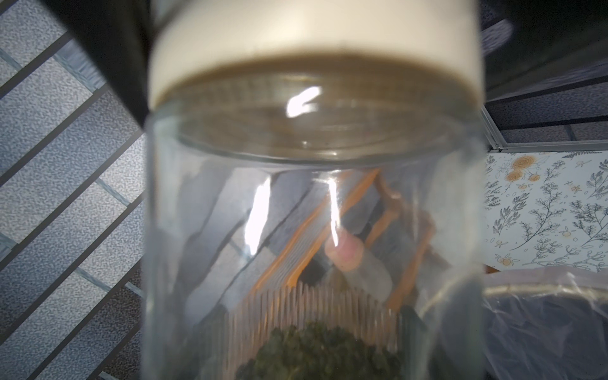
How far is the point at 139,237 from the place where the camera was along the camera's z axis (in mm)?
445

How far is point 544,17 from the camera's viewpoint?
55 mm

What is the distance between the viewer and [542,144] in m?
0.518

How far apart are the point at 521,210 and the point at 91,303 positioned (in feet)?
2.955

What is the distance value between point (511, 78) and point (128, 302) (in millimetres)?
640

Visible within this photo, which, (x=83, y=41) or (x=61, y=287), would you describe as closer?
(x=83, y=41)

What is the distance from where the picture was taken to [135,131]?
0.428 m

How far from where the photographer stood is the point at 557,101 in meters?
0.471

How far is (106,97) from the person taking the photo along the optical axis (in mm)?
407

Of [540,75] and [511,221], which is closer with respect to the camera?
[540,75]

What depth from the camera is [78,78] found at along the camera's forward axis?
39.1cm

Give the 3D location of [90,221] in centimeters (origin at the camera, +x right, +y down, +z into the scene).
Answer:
(-42.7, 6.1, 41.8)

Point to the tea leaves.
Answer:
[315,349]

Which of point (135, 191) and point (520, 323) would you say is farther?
point (135, 191)

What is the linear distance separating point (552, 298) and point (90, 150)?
642mm

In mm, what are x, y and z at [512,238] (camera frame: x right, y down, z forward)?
(403, 91, 419)

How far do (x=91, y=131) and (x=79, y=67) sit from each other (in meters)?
0.106

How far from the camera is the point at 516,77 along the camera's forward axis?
0.210 ft
